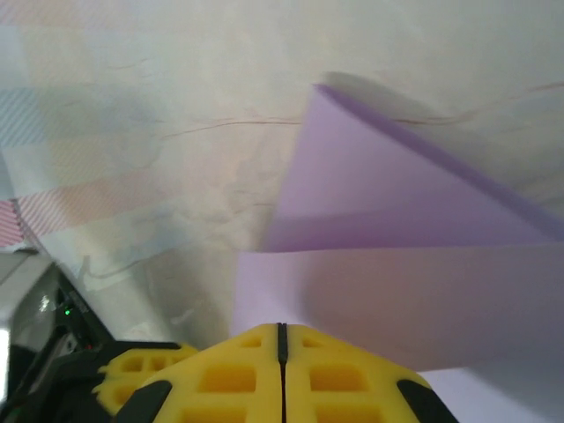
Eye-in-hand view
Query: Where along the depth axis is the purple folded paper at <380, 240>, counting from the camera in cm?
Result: 9.3 centimetres
